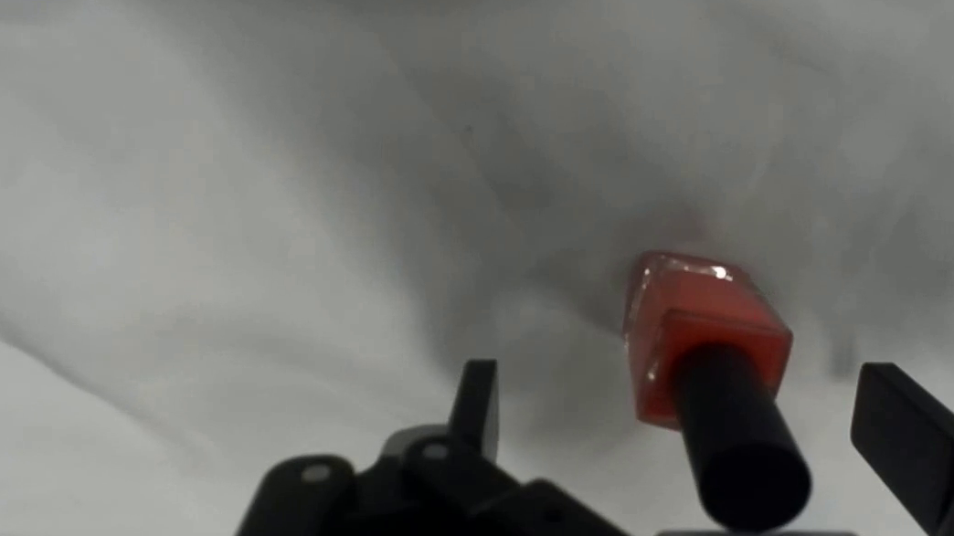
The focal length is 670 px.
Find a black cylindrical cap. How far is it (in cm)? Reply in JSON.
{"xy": [750, 468], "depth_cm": 10.5}
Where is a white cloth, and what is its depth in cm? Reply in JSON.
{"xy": [332, 170], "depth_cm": 16.8}
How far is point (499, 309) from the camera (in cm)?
17.8
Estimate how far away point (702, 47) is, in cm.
15.4
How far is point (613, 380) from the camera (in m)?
0.184
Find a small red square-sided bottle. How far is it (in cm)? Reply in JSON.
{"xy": [697, 304], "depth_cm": 13.7}
